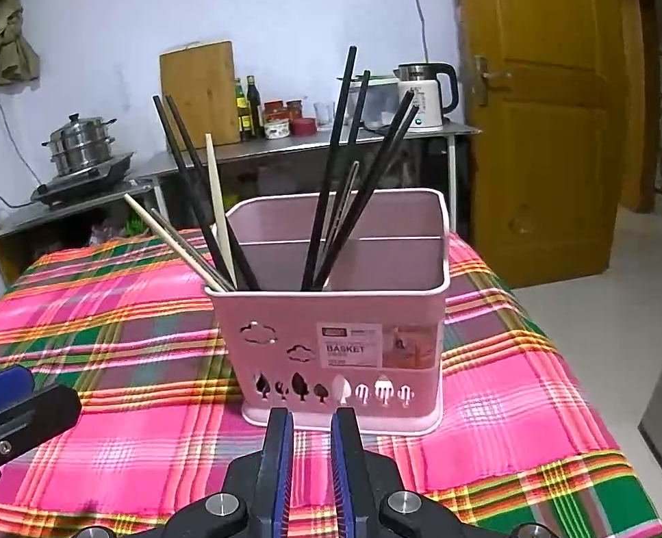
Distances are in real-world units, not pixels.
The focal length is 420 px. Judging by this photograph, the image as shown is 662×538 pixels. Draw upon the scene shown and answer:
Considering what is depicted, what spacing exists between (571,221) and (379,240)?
176.1 centimetres

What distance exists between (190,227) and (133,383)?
1.358m

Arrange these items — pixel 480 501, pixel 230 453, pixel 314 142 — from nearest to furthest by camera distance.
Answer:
pixel 480 501 → pixel 230 453 → pixel 314 142

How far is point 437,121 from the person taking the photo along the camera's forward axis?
132.4cm

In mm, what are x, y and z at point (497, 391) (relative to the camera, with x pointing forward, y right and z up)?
(281, 122, -86)

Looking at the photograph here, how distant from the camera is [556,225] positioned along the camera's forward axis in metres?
1.656

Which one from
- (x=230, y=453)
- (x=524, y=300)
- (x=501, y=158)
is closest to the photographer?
(x=230, y=453)

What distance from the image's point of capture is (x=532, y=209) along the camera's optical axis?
5.259 feet

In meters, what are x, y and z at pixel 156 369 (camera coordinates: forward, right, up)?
(0.356, -0.160, -0.090)

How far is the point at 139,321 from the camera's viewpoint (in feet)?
1.410

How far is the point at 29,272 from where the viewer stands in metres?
0.661

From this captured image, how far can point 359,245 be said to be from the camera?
0.874 feet

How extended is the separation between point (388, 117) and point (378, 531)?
5.152 ft

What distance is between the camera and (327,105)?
63.84 inches

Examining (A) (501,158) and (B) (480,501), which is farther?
(A) (501,158)

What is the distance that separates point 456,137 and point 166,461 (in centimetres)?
149.4

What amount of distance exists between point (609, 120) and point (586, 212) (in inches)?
17.59

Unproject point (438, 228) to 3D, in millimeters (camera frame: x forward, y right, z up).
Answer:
(268, 70, 27)

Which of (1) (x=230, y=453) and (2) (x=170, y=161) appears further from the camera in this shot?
(2) (x=170, y=161)

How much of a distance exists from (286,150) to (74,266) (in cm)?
81.5

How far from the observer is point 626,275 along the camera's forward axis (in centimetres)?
178.4

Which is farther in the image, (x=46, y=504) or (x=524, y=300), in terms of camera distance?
(x=524, y=300)

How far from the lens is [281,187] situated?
167.8 centimetres
